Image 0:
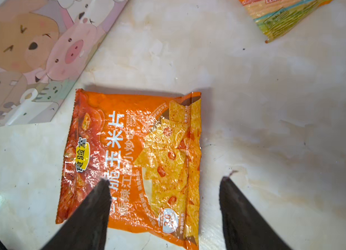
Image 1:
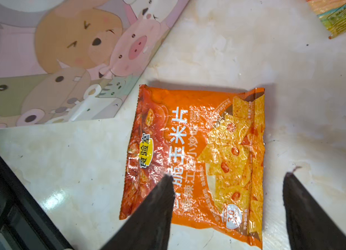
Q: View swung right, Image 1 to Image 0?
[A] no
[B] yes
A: [B]
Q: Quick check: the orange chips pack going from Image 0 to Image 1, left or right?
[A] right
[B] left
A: [A]
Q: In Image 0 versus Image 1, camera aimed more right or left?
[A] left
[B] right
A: [B]
